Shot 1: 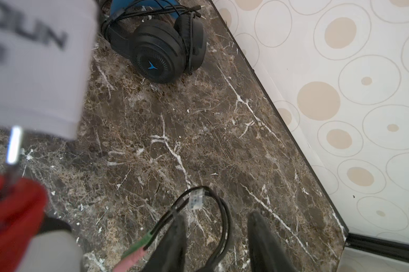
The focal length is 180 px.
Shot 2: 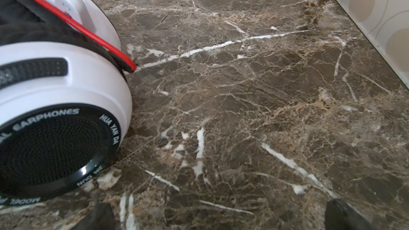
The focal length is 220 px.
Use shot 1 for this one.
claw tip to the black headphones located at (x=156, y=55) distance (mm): 266
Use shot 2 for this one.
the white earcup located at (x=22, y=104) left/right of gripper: left
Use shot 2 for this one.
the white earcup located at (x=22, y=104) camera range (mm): 98
